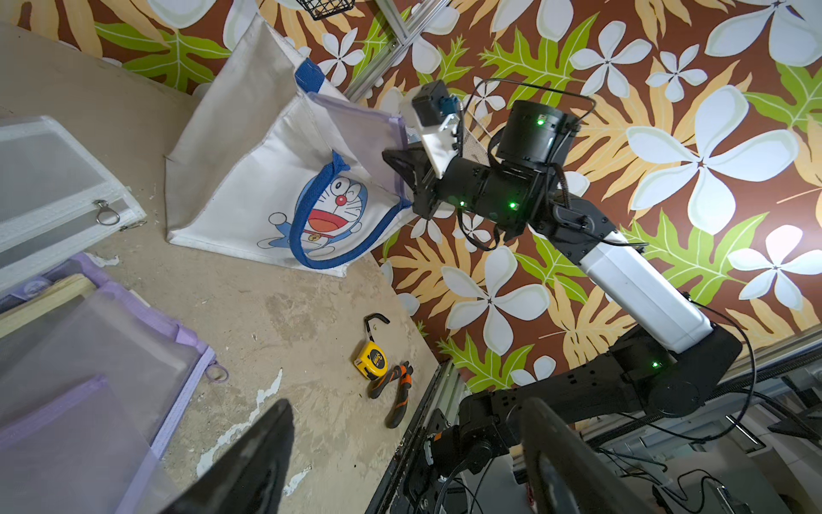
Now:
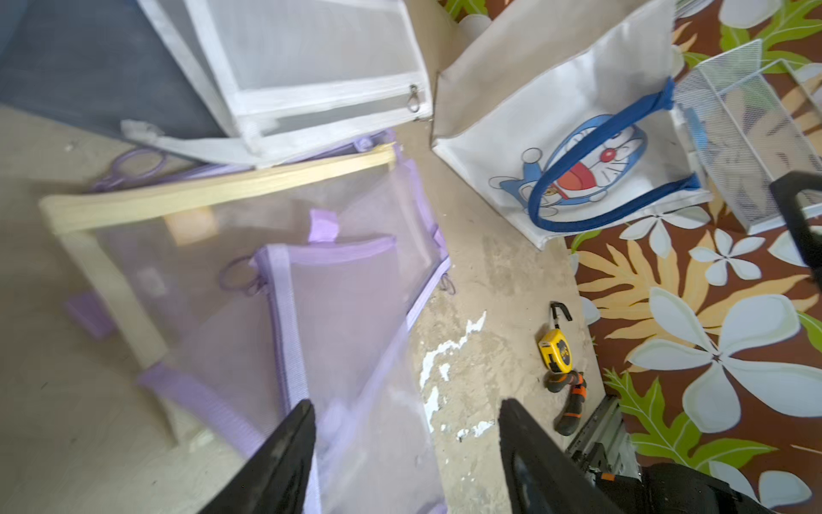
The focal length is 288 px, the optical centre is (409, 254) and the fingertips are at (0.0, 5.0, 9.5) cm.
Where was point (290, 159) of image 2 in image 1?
out of view
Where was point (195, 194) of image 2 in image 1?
out of view
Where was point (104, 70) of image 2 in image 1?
out of view
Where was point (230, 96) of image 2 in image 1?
out of view
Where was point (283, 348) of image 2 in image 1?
out of view
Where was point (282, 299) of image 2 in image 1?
out of view
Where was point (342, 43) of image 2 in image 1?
out of view
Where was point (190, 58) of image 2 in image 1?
out of view
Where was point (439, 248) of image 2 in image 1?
[191, 345]
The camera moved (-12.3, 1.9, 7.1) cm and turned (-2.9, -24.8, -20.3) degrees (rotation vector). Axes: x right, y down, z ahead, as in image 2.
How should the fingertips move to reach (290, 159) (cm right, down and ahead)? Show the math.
Same point in image 1: out of view, so can't triangulate
Depth ≈ 19.7 cm
Right of the camera ≈ -8.1 cm
Down from the camera ≈ -6.1 cm
Offset = (right, down, depth) - fingertips = (-8.1, -6.1, 19.7) - (0.0, 5.0, 9.5) = (-8.1, -11.1, 10.2) cm
Between the fingers? no
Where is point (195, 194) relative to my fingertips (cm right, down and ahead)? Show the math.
Same point in image 1: out of view, so can't triangulate
Depth ≈ 15.2 cm
Right of the camera ≈ -11.3 cm
Down from the camera ≈ -3.0 cm
Offset = (right, down, depth) - fingertips = (-11.3, -3.0, 15.2) - (0.0, 5.0, 9.5) = (-11.3, -8.0, 5.7) cm
Between the fingers? no
